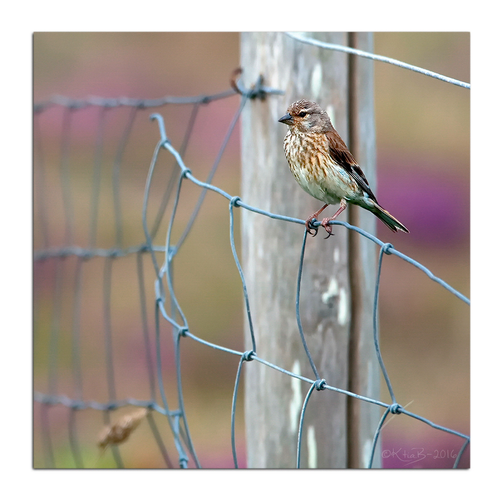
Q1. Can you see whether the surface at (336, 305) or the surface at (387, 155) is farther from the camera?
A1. surface at (387, 155)

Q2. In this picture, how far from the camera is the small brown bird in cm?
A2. 67.9

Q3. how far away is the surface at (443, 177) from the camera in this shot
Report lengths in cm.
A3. 80.7

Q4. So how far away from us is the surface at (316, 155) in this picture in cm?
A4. 68.1

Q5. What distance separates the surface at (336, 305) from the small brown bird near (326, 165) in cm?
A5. 11.0

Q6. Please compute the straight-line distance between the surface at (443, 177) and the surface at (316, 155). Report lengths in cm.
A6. 17.5

